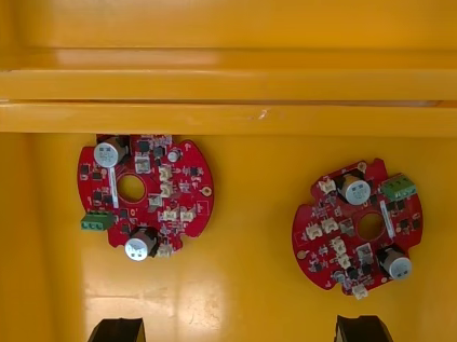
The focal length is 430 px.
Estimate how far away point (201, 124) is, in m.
0.20
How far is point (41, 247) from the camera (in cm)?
28.9
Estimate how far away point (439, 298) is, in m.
0.30
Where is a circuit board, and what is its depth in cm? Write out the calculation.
Location: (330, 241)
Edges: (313, 282), (395, 175)
Apparent size = √((395 − 313)² + (282 − 175)²) = 135 px
Real size ≈ 8.9 cm
Distance from the camera = focal length × real size / apparent size = 430 × 8.9 / 135 = 28.3 cm
